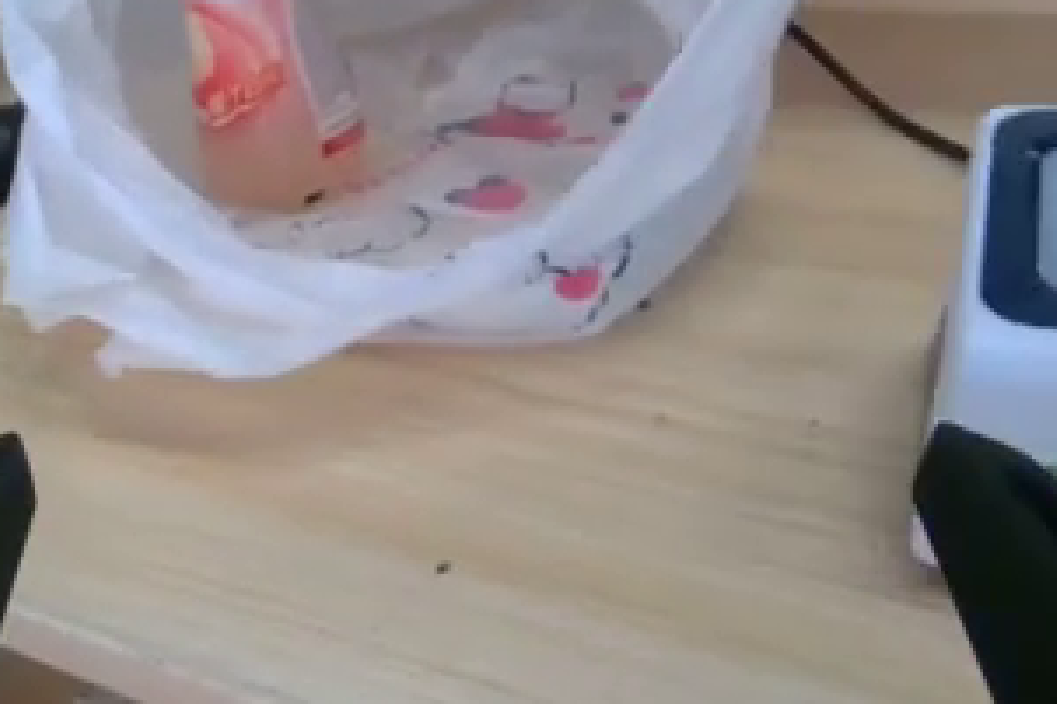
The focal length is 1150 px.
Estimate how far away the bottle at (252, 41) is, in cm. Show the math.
Real span ≈ 5.3 cm
Edge pixels: (192, 53), (326, 28)
Span in the image = √((326 - 192)² + (53 - 28)²) = 136 px
Distance from the camera = focal length × real span / span in the image = 1150 × 5.3 / 136 = 44.8 cm
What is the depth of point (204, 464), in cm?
34.5
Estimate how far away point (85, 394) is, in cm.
38.8
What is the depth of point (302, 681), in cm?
27.2
